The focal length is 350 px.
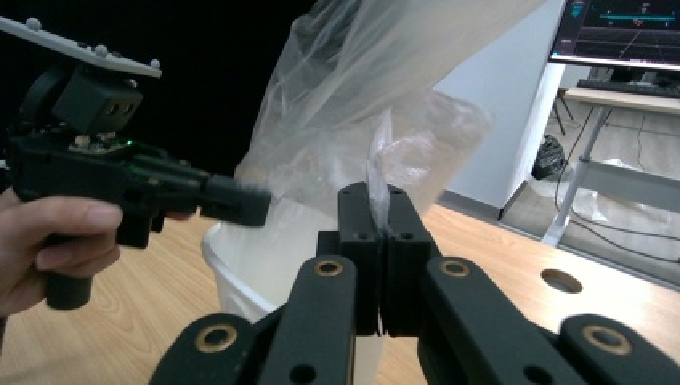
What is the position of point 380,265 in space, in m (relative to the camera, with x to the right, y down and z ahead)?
(0.010, 0.017, 0.081)

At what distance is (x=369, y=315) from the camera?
7.9 centimetres

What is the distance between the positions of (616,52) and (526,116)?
40.2 cm

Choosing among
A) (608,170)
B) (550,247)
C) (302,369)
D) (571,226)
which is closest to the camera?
(302,369)

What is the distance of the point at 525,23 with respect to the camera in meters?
1.518

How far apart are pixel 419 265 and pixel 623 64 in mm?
1871

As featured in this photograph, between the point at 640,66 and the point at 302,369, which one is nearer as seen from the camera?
the point at 302,369

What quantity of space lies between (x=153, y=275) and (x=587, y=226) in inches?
81.44

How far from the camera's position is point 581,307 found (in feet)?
1.400

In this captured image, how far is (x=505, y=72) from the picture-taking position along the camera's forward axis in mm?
1632

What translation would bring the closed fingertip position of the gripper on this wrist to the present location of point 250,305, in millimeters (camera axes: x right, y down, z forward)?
(-59, 58, 84)

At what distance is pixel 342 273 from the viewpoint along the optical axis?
0.224ft

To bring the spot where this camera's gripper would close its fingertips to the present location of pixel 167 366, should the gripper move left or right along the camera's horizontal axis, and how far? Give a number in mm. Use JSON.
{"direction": "left", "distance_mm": 33}

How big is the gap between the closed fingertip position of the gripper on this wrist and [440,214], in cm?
53.4

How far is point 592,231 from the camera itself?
1.775m

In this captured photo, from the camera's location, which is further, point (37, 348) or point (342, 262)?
point (37, 348)

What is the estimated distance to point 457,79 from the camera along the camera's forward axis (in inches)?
68.94

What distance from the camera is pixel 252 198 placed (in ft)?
0.699

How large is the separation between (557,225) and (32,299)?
1.999 metres

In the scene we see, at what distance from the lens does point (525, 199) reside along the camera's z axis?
80.30 inches

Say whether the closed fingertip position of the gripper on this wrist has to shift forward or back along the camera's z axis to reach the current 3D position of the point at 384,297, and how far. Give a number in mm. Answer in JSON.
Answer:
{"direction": "back", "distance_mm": 32}

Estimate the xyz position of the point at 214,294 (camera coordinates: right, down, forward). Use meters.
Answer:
(-0.147, 0.121, 0.410)

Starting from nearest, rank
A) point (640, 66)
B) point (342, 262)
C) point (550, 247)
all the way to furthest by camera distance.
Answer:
point (342, 262) < point (550, 247) < point (640, 66)

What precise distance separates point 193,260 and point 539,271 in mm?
477

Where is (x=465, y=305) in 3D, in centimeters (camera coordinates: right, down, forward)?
(2.1, 1.9, 5.9)

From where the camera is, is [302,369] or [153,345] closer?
[302,369]

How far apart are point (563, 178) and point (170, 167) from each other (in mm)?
2295
